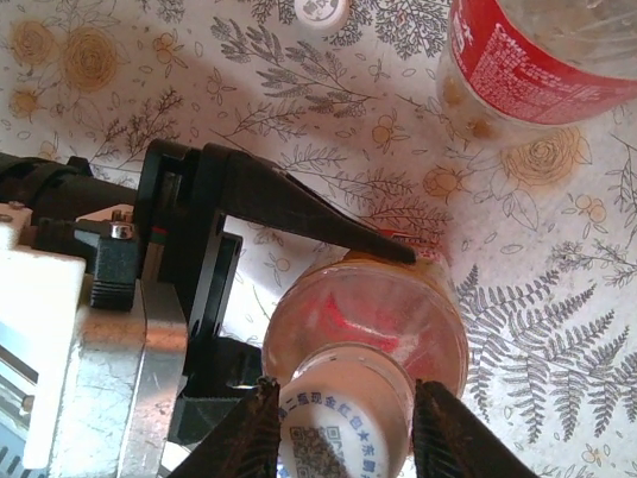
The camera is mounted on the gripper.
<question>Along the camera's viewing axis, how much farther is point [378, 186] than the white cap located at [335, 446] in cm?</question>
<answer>approx. 17.8 cm</answer>
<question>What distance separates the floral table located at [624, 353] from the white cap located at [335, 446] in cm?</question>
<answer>approx. 23.5 cm</answer>
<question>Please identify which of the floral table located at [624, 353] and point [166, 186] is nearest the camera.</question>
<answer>point [166, 186]</answer>
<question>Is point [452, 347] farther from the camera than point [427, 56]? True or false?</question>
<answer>false</answer>
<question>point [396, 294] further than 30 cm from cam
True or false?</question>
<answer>false</answer>
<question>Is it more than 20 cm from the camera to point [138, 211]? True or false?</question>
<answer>false</answer>
